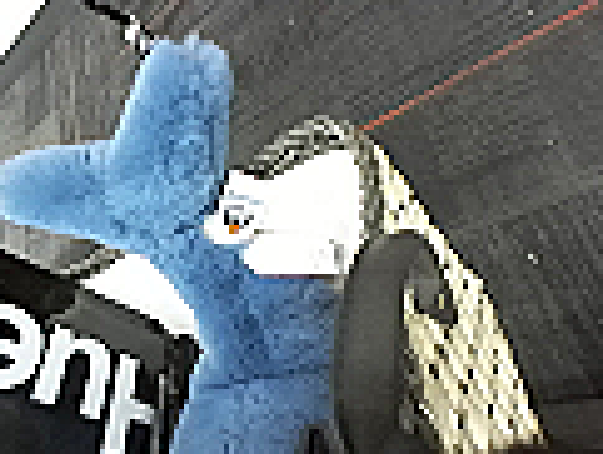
Checking point (x=376, y=117) against point (x=490, y=212), the farther from the camera turns out to be point (x=376, y=117).
Out of point (x=92, y=72) and point (x=495, y=127), closest to the camera is point (x=495, y=127).
The range from the camera to point (x=241, y=127) is 98.4 centimeters.
As the crow flies, point (x=495, y=127) to point (x=490, y=212) is 13.3 centimeters.
The distance of point (x=475, y=197) from point (x=241, y=127) is about 53.1 centimeters.
